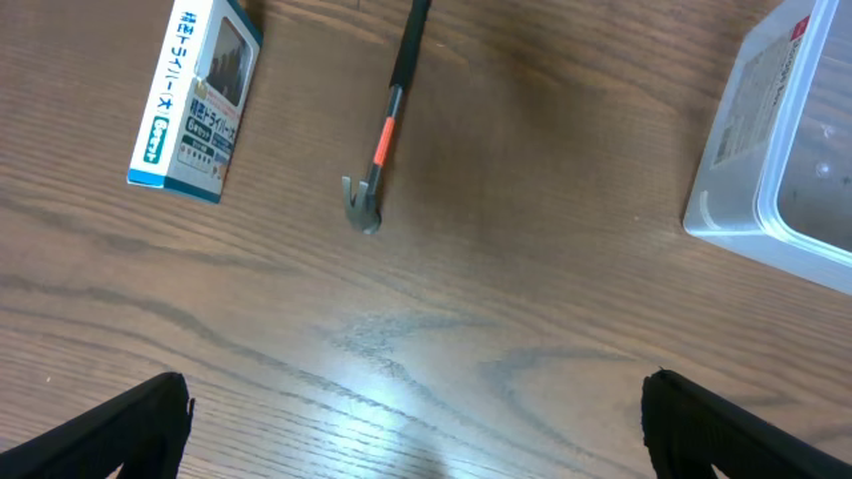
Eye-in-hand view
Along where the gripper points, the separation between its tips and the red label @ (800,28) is 189 millimeters.
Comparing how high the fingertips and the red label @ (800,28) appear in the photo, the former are lower.
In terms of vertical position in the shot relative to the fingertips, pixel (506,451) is further down.
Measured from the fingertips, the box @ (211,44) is 258 millimeters away.
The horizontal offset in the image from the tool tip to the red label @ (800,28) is 202 millimeters to the right.
